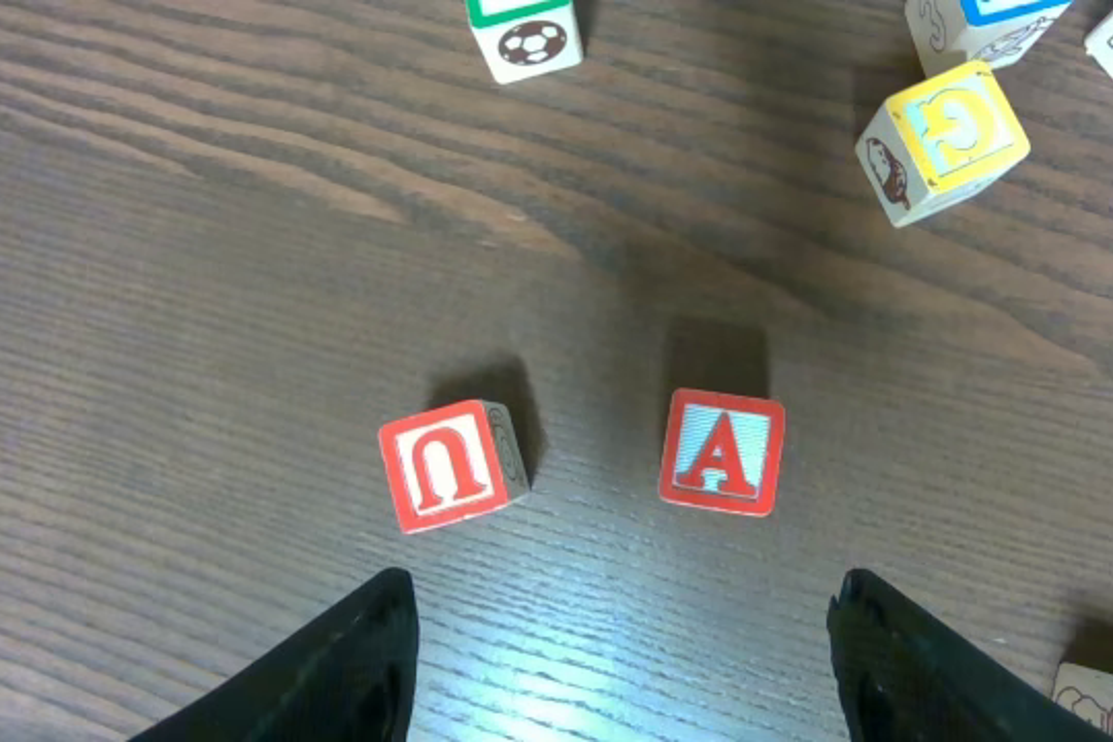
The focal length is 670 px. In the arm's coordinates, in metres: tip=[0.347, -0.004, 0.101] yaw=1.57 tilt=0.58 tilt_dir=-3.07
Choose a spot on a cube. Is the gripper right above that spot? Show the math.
Cube: at (456, 473)
Where the gripper would land: (631, 525)
Gap right in the image ≈ -0.046 m
Gap up in the image ≈ 0.016 m
Image right, in the arm's axes = (cos(yaw), sin(yaw)) = (cos(1.57), sin(1.57)) = (0.001, 1.000)
Image up, in the arm's axes = (-sin(yaw), cos(yaw)) = (-1.000, 0.001)
Move = gap right · image right + gap up · image up = -0.046 · (0.001, 1.000) + 0.016 · (-1.000, 0.001) = (-0.016, -0.046) m
Target = tip + move = (0.347, -0.004) + (-0.016, -0.046) = (0.331, -0.050) m
Distance to move = √((-0.016)² + (-0.046)²) = 0.049 m
Lined up (within 0.02 m)? 0.049 ≥ 0.02, so no
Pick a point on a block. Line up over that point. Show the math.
Block: at (940, 143)
Where the gripper would land: (631, 525)
Gap right in the image ≈ 0.084 m
Gap up in the image ≈ 0.105 m
Image right, in the arm's axes = (cos(yaw), sin(yaw)) = (cos(1.57), sin(1.57)) = (0.001, 1.000)
Image up, in the arm's axes = (-sin(yaw), cos(yaw)) = (-1.000, 0.001)
Move = gap right · image right + gap up · image up = 0.084 · (0.001, 1.000) + 0.105 · (-1.000, 0.001) = (-0.105, 0.084) m
Target = tip + move = (0.347, -0.004) + (-0.105, 0.084) = (0.242, 0.080) m
Distance to move = √((-0.105)² + 0.084²) = 0.134 m
Already lined up (within 0.02 m)? 0.134 ≥ 0.02, so no
